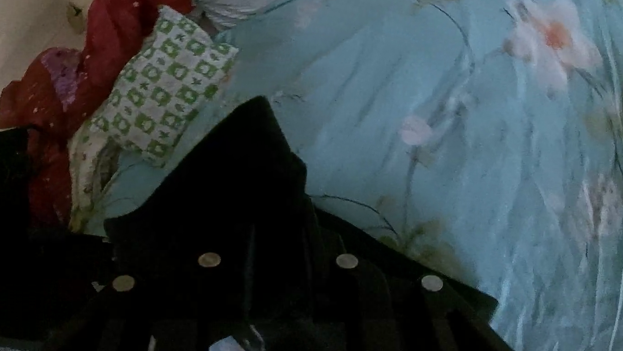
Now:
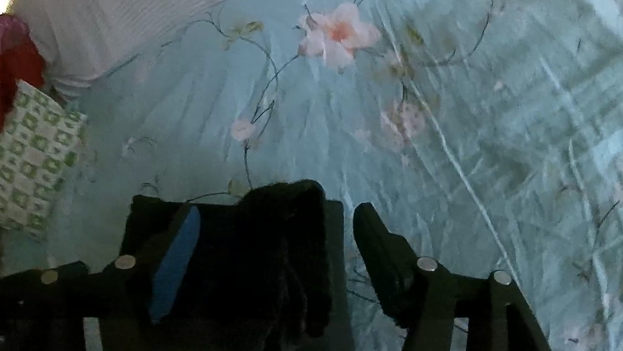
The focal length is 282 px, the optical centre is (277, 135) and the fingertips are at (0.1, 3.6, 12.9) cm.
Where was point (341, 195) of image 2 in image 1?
[500, 280]
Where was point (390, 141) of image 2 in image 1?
[580, 229]
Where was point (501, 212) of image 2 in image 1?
out of view
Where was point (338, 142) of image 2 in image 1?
[525, 203]
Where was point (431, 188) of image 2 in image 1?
[586, 317]
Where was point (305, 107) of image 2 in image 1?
[500, 132]
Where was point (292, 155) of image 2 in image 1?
[467, 197]
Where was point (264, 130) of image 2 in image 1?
[442, 144]
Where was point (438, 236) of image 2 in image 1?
out of view
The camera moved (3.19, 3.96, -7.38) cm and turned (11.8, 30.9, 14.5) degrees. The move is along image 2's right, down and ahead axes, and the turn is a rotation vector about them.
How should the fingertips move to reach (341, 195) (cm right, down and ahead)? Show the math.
Match in image 1: (500, 280)
Lens distortion: too large to triangulate
Depth ≈ 23.9 cm
Right of the camera ≈ 5.6 cm
Down from the camera ≈ 5.3 cm
Offset = (right, down, depth) − fingertips = (5.6, 5.3, 23.9) − (0.1, 3.6, 12.9) = (5.5, 1.7, 11.0) cm
Between the fingers? no
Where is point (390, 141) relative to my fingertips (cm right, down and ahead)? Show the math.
Match in image 1: (580, 229)
Lens distortion: large, but it mostly cancels out here
Without the rotation = (580, 229) rotated by (-11.8, -30.9, -14.5) degrees = (382, 213)
Disparity in y = 213 − 141 = 72 px
Pixels from centre = 213 − 135 = 78 px
Depth = (focal length × move down − pixels from centre × move ahead) ÷ disparity = (282 × 3.96 − 78 × (-7.38)) ÷ 72 = (1116.72 − (-575.64)) ÷ 72 = 1692.36 ÷ 72 = 23.5 cm
Right of the camera ≈ 10.1 cm
Down from the camera ≈ 0.6 cm
Offset = (right, down, depth) − fingertips = (10.1, 0.6, 23.5) − (0.1, 3.6, 12.9) = (10.0, -3.0, 10.6) cm
Between the fingers? no
